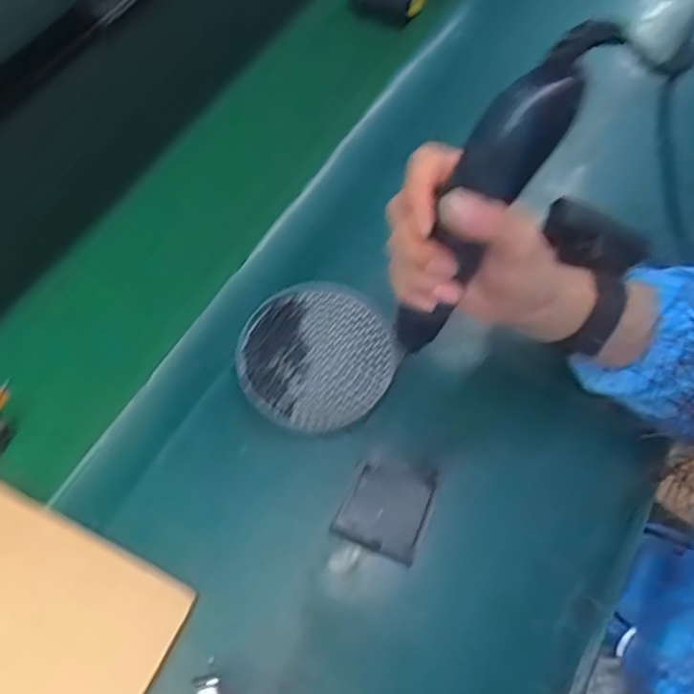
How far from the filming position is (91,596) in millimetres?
413

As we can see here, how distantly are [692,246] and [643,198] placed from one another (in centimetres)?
11.4

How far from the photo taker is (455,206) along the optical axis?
31.2 centimetres

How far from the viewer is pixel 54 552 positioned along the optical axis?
41.9 cm

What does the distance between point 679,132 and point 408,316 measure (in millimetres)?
209

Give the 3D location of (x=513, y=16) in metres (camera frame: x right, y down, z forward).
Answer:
(0.122, -0.241, 0.466)

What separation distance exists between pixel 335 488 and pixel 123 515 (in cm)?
14.7

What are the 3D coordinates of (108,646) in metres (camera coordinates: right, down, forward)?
(-0.151, 0.190, 0.405)

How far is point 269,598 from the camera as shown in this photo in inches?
16.81

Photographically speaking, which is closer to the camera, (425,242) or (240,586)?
(425,242)

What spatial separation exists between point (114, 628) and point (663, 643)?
345 millimetres

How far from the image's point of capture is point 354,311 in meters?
0.491

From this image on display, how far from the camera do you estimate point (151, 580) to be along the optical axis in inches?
16.16

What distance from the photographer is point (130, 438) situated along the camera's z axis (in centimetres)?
47.1

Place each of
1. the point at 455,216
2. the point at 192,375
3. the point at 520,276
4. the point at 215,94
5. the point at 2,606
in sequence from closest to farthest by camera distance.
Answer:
the point at 455,216 < the point at 520,276 < the point at 2,606 < the point at 192,375 < the point at 215,94

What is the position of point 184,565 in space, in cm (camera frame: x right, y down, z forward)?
(-10.7, 14.5, 42.3)

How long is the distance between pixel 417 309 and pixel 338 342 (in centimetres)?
11.4

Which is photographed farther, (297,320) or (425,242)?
(297,320)

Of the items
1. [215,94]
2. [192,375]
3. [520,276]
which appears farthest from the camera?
[215,94]

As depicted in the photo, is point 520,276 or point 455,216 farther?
point 520,276

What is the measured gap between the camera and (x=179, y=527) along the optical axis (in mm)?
436

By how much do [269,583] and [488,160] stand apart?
0.301 m

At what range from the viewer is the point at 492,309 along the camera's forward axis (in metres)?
0.392
